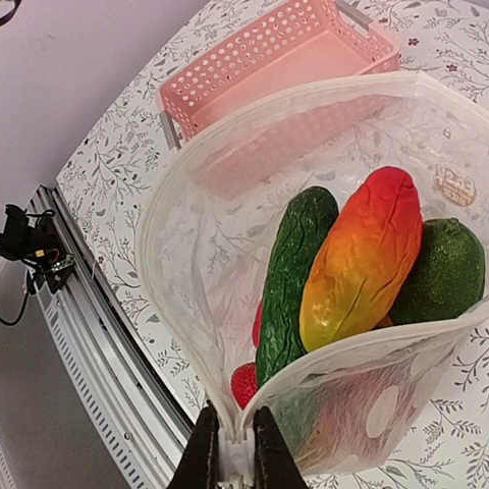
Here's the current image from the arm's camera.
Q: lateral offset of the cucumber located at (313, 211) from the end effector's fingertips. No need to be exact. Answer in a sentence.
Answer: The side-to-side move that centers the gripper on the cucumber located at (313, 211) is 5 cm to the right.
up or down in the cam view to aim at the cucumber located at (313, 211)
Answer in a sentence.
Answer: Pointing the TCP at the cucumber located at (313, 211) means moving it in the image up.
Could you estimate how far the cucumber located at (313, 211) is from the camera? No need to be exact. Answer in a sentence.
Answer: The distance between the lens and the cucumber located at (313, 211) is 20 cm.
